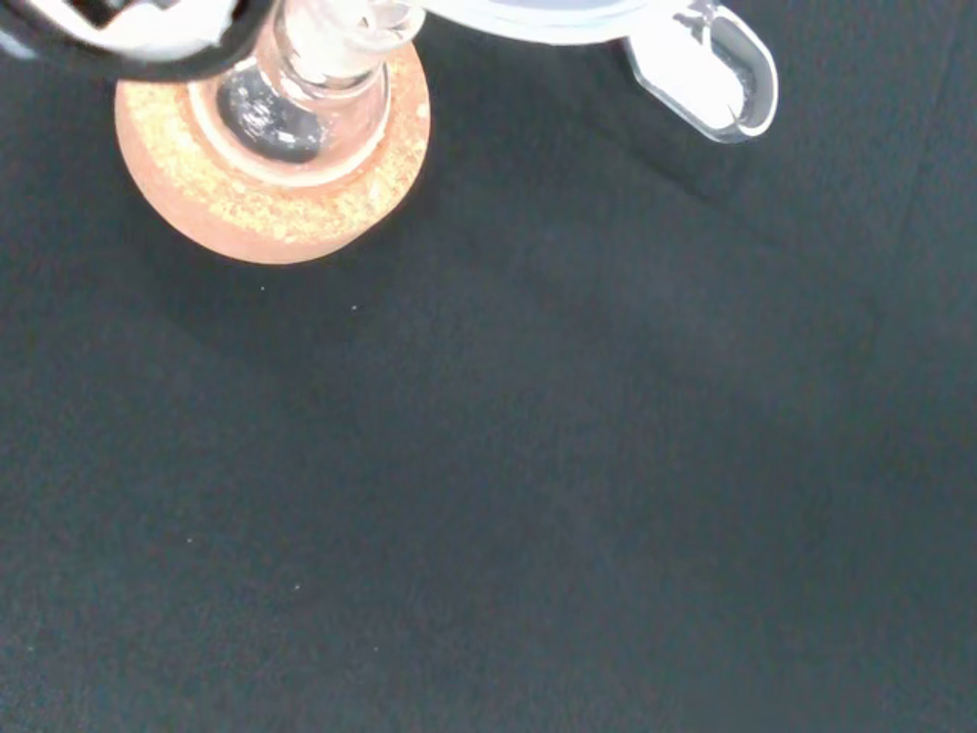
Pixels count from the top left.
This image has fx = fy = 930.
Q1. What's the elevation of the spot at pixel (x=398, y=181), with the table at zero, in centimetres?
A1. It's 2.9 centimeters up.

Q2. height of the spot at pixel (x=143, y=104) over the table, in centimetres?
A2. Its height is 2.6 centimeters.

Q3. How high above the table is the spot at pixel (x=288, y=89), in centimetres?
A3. It's 4.1 centimeters up.

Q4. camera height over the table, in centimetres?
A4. The camera is at 26.3 centimeters.

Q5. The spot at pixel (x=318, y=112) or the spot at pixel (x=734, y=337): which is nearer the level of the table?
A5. The spot at pixel (x=734, y=337) is lower.

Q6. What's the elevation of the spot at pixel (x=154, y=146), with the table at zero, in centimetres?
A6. It's 2.6 centimeters up.

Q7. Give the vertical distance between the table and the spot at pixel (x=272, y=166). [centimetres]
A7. It's 2.7 centimeters up.

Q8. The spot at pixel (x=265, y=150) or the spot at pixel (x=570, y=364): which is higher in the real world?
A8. It's the spot at pixel (x=265, y=150).

